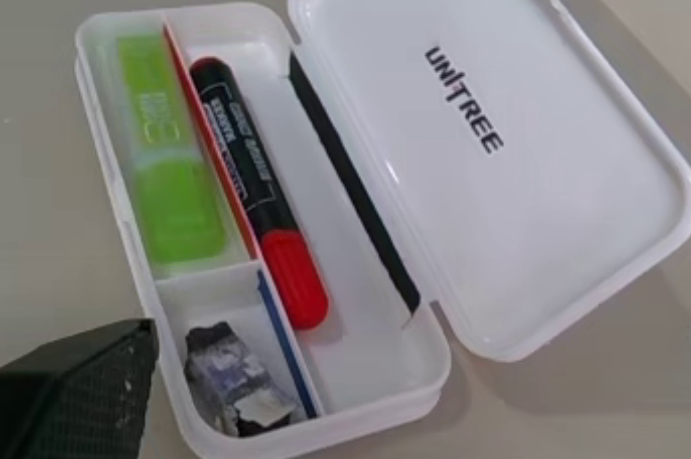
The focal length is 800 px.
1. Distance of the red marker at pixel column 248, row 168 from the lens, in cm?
28 centimeters
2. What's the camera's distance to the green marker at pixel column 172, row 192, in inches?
11 inches
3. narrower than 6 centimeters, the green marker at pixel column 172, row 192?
yes
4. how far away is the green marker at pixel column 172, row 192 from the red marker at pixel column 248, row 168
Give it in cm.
3 centimeters
